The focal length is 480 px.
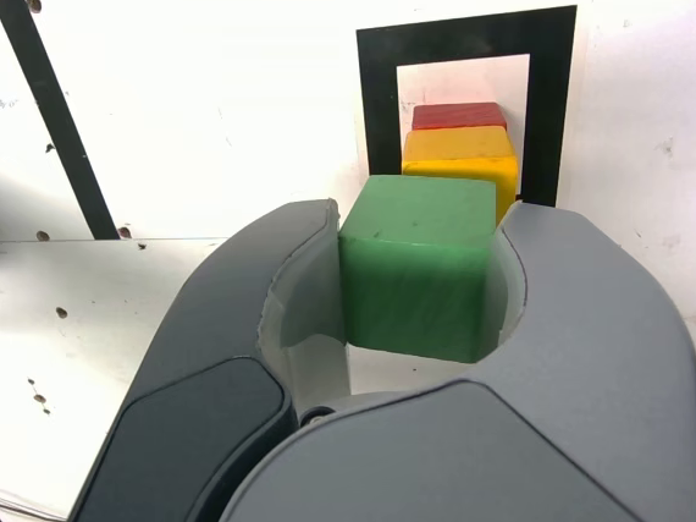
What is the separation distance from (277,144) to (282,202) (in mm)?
34

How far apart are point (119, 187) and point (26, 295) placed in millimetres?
138

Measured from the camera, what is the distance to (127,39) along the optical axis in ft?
0.792

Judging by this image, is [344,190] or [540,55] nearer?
[540,55]

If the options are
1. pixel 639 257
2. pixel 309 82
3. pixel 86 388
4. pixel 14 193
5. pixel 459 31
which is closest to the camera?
pixel 459 31

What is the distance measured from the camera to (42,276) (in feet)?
1.111

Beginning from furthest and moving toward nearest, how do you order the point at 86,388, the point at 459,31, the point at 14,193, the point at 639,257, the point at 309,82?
1. the point at 86,388
2. the point at 14,193
3. the point at 639,257
4. the point at 309,82
5. the point at 459,31

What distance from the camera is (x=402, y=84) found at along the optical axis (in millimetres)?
233

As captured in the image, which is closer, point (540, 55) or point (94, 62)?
point (540, 55)

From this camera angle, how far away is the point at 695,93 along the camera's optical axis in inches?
8.50

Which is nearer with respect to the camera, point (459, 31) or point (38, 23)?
point (459, 31)

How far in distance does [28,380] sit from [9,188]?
191 millimetres

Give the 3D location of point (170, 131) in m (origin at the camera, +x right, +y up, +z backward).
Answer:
(-0.101, 0.073, -0.265)

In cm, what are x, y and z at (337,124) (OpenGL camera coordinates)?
(-0.6, 7.2, -24.8)

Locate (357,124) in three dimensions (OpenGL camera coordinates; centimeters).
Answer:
(0.5, 7.1, -24.6)

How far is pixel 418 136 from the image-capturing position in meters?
0.195

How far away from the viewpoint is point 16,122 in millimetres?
277

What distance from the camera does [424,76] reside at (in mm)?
229

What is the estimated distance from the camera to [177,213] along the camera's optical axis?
0.958ft

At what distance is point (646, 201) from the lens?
9.62 inches

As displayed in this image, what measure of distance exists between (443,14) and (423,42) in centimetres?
1.5

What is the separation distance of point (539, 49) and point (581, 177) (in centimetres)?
6.8

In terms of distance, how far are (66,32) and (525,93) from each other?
0.239 meters
